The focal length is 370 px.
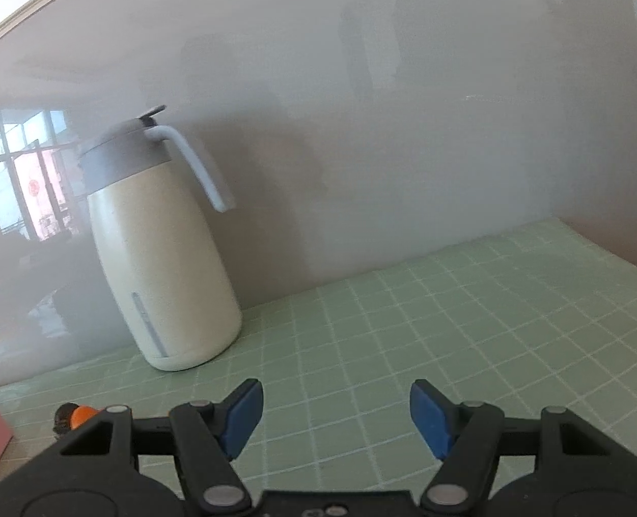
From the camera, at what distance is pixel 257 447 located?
264 millimetres

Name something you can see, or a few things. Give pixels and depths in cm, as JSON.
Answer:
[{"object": "jug", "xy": [163, 267], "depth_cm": 36.2}, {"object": "dark fruit", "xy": [62, 418], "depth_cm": 30.7}]

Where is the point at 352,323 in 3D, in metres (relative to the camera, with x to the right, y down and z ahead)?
(0.035, 0.068, 0.396)

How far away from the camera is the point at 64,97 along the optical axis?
1.359 feet

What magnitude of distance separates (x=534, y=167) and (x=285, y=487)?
21.06 inches

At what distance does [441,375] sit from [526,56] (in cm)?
48.1

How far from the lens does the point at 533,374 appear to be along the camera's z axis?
9.80 inches

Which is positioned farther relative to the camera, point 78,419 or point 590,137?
point 590,137

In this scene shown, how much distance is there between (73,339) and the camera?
1.696ft

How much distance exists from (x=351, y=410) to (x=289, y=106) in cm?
36.3

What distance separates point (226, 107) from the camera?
1.468 ft

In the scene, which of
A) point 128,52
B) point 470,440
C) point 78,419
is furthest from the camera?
point 128,52

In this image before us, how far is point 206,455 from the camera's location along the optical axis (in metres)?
0.066

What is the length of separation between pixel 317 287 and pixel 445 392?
265 mm

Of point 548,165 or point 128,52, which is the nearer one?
point 128,52

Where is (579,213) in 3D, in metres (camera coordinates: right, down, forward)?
(0.431, -0.087, 0.524)

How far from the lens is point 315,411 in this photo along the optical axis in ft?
0.944

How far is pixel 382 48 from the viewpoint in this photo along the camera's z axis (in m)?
0.439
